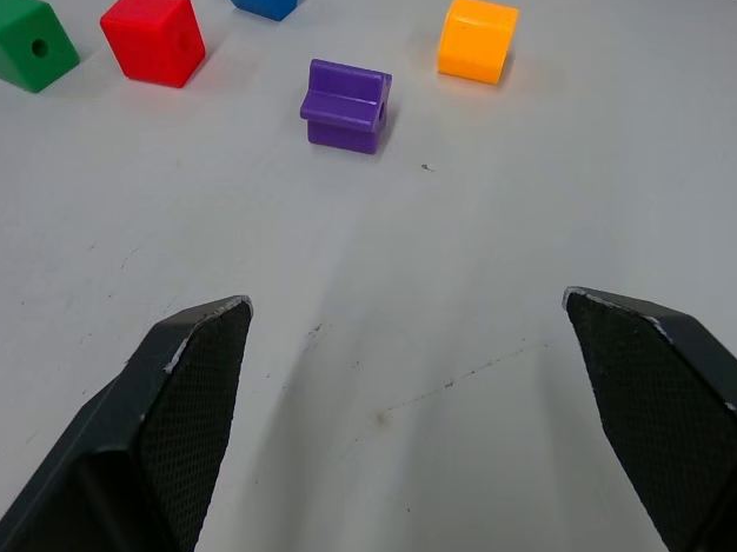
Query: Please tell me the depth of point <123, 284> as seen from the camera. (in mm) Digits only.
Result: 147
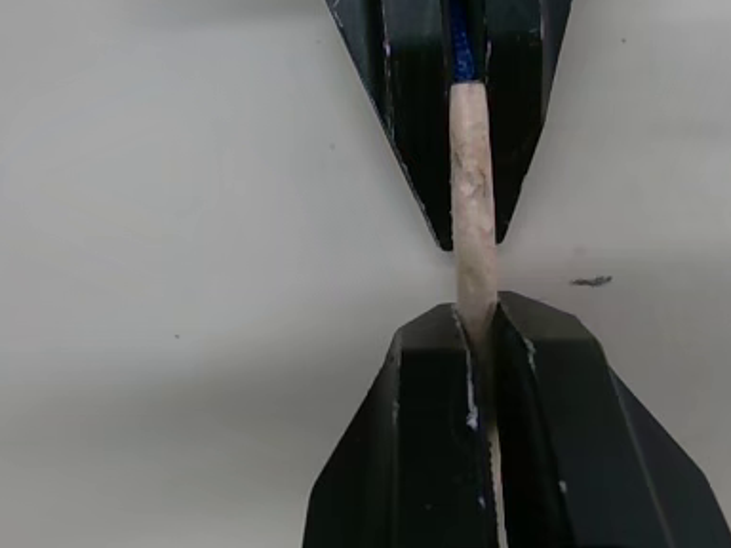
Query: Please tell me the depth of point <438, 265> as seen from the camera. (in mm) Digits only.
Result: 107
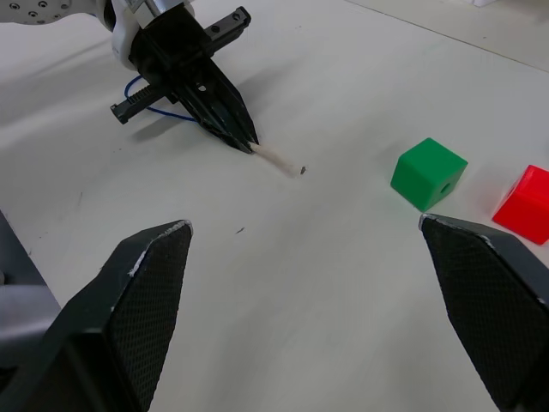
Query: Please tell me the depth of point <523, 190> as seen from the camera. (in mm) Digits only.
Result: 180
